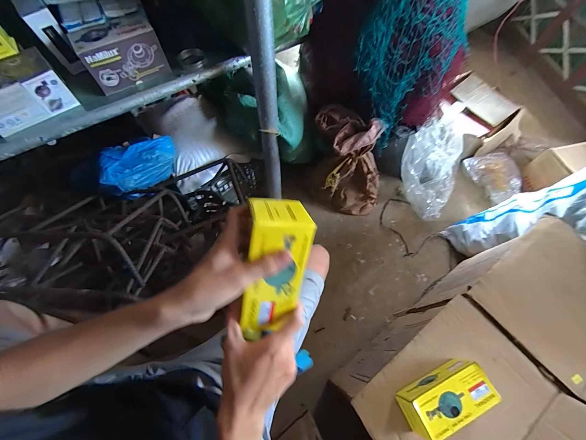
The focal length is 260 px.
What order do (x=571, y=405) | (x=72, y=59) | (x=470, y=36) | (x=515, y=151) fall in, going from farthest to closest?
(x=470, y=36), (x=515, y=151), (x=72, y=59), (x=571, y=405)

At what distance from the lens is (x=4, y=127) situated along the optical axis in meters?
0.575

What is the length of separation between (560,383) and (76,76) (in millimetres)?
1313

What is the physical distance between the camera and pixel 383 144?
1.002 meters

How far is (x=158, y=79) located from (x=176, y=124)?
0.905 feet

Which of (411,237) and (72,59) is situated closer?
(72,59)

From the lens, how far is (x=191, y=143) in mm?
932

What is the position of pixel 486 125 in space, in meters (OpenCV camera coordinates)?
(1.024, -0.502, 1.391)

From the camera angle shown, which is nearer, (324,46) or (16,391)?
(16,391)

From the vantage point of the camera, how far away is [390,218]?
1.239 meters

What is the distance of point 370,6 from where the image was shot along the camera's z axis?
2.404 feet

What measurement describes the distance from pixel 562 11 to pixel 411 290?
1945 mm

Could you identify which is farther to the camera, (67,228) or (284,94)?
(284,94)

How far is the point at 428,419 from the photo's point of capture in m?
0.462

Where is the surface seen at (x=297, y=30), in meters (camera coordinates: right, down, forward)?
(0.013, -0.484, 0.673)

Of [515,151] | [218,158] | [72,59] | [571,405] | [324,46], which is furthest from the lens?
[515,151]

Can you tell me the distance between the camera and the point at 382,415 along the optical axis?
1.719 feet

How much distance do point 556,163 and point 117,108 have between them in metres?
1.732

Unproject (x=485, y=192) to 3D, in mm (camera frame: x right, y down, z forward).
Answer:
(971, -140, 1321)

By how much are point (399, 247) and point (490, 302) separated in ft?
1.852

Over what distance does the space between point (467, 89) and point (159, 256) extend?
1.729 m

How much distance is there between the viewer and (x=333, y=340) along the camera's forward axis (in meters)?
1.005

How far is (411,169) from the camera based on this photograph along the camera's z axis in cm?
109.1
